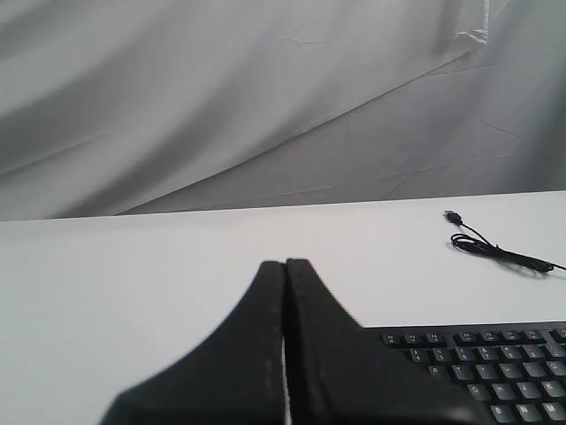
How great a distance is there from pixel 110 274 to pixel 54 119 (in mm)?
391

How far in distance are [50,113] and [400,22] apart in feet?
1.828

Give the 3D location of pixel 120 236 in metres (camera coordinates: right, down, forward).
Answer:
(-0.183, 0.050, 0.498)

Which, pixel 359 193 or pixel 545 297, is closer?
pixel 545 297

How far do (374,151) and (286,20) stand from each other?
25.1cm

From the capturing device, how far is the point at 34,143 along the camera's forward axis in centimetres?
72.7

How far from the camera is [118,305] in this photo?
1.288 ft

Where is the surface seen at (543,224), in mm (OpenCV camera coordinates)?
(249, 30, 419)

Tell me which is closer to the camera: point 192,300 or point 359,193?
point 192,300

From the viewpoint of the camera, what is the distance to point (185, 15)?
2.081ft

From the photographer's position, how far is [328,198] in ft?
2.514

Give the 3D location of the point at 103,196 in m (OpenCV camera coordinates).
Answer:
(-0.313, 0.006, 0.769)

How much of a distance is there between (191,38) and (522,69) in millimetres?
498

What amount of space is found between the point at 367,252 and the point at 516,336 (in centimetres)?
16.0

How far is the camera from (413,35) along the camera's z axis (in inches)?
25.20

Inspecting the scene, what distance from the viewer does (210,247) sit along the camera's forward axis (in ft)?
1.503

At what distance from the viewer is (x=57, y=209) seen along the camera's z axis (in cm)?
77.2

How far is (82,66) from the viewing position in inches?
26.35

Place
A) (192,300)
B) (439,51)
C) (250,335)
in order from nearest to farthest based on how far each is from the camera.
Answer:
(250,335) → (192,300) → (439,51)

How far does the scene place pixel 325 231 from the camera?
1.493ft

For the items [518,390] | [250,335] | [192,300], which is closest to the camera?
[250,335]

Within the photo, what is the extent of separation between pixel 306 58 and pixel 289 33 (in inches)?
1.73
